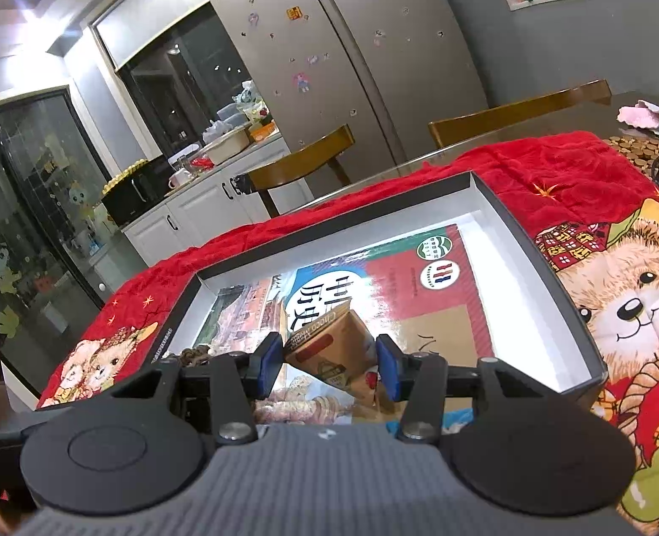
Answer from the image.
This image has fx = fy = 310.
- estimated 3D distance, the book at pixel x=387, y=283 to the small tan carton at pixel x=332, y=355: 123 mm
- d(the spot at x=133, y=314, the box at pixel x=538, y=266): 572 mm
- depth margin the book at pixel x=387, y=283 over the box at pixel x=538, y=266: 91 mm
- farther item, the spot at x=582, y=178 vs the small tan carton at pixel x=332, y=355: the spot at x=582, y=178
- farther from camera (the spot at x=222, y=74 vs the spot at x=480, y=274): the spot at x=222, y=74
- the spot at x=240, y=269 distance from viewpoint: 343 mm
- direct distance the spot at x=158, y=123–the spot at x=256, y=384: 2526 mm
